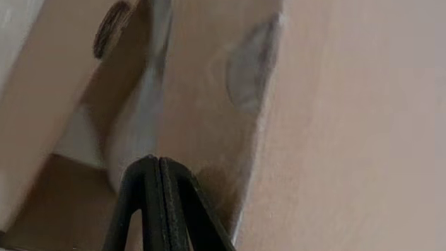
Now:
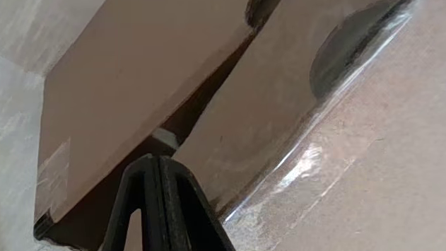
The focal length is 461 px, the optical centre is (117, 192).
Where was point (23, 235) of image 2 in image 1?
out of view
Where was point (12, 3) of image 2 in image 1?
out of view
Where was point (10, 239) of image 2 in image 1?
out of view
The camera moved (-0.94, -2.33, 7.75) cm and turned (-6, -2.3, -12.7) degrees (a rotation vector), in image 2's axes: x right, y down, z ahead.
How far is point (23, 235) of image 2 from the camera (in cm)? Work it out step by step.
In image 1: out of view, so can't triangulate
Estimated depth ≈ 43.8 cm
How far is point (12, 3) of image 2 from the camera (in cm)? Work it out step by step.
In image 1: out of view, so can't triangulate
Estimated depth ≈ 26.7 cm
